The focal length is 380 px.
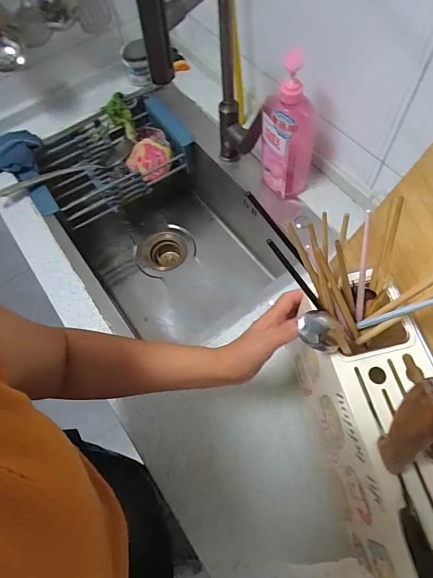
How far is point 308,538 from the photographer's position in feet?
1.597

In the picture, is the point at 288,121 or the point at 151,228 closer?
the point at 288,121

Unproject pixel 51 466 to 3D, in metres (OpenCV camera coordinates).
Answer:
(-0.122, 0.131, 0.280)

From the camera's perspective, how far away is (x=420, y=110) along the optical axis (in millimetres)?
586

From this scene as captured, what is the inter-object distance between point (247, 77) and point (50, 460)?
2.809 feet

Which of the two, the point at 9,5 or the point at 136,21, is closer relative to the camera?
the point at 9,5

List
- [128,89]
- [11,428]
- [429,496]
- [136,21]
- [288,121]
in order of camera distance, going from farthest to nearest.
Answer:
[128,89] → [136,21] → [288,121] → [429,496] → [11,428]

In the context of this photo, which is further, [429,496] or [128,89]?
[128,89]

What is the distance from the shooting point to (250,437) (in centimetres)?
58.4

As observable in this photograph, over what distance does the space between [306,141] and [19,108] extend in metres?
0.667

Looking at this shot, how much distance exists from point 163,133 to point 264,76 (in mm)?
268

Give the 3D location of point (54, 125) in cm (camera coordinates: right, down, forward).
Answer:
(-38.5, -38.7, 90.4)

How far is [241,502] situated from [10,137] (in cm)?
84.9

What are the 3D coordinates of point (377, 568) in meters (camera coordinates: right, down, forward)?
(0.161, 0.279, 0.381)

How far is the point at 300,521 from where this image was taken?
50.0 cm

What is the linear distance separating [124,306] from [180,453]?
416 mm

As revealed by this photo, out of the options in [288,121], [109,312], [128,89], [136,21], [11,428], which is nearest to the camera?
[11,428]

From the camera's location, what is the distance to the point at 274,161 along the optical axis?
710 mm

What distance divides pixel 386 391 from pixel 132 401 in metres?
0.388

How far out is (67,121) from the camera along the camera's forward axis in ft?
2.981

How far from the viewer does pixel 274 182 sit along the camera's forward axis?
75.8cm

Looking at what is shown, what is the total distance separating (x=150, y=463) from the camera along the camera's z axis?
0.569m

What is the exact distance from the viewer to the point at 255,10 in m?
0.782
